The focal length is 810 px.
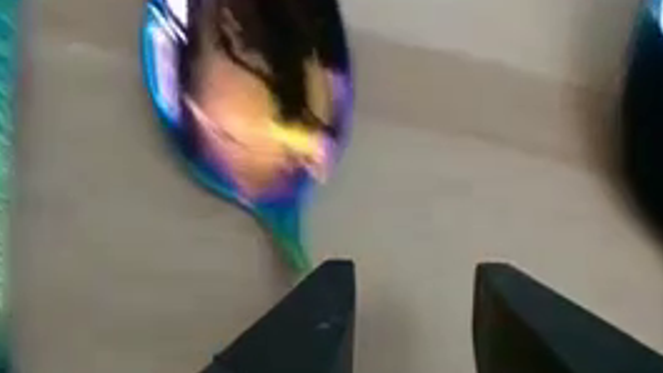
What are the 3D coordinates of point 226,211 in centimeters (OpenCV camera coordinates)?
(-1.6, 0.4, 12.1)

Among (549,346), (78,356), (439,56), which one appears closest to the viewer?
(549,346)

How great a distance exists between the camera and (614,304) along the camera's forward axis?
0.135 metres

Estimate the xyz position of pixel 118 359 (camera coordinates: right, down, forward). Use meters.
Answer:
(-0.030, 0.024, 0.114)

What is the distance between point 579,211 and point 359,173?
0.039 meters

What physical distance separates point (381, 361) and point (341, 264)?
0.030 m

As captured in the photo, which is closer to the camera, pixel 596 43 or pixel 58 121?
pixel 58 121

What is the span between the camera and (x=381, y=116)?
0.427ft

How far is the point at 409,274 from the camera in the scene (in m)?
0.127

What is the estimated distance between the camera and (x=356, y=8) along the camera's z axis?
13.2 cm

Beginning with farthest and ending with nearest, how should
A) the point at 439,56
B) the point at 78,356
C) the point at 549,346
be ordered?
the point at 439,56, the point at 78,356, the point at 549,346

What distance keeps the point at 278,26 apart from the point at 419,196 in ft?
0.114

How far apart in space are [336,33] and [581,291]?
58mm

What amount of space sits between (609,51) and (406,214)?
0.162ft

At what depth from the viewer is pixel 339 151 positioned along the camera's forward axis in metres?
0.127

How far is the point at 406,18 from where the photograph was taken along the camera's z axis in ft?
0.441

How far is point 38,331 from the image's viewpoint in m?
0.112

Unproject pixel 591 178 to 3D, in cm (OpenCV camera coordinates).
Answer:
(4.4, -0.1, 13.8)

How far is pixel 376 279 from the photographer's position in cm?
12.6

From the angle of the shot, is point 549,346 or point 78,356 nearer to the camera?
point 549,346

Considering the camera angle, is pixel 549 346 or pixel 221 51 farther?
pixel 221 51

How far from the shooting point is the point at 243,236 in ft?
0.398
